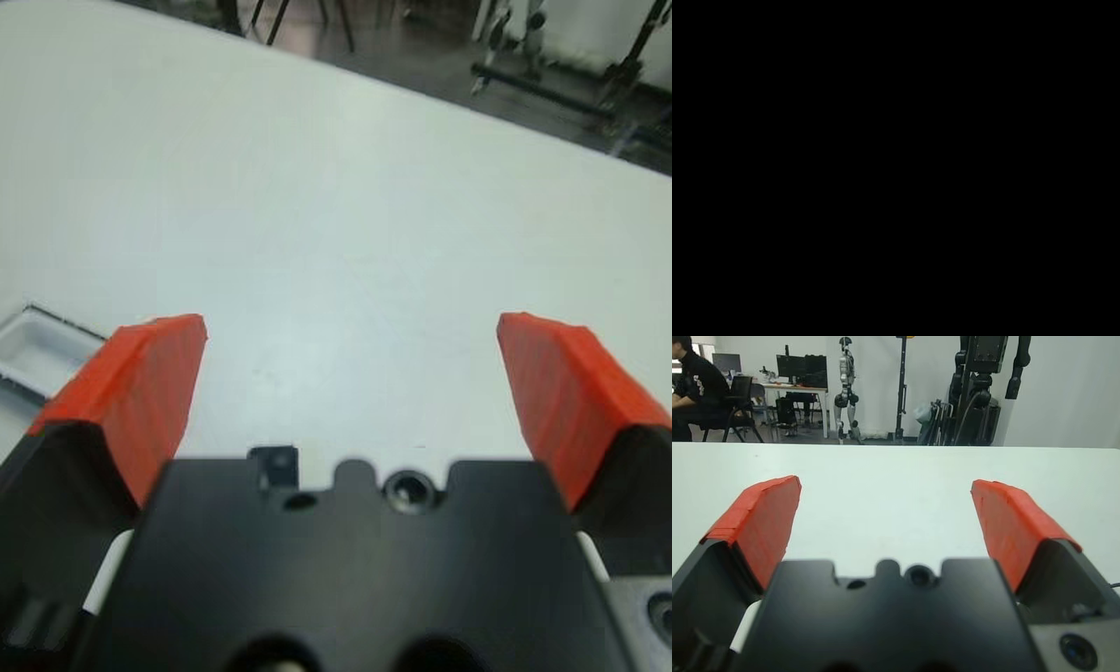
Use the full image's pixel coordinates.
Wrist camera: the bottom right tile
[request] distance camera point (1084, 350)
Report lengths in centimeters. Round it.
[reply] Point (1084, 350) sits about 220 centimeters away.
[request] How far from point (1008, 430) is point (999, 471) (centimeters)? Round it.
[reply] Best guess: 233 centimeters.
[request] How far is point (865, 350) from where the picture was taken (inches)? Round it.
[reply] I'd estimate 107 inches.
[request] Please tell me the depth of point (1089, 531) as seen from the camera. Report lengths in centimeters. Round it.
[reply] Point (1089, 531) sits about 32 centimeters away.
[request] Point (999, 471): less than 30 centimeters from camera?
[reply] no
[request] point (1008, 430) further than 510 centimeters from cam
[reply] no
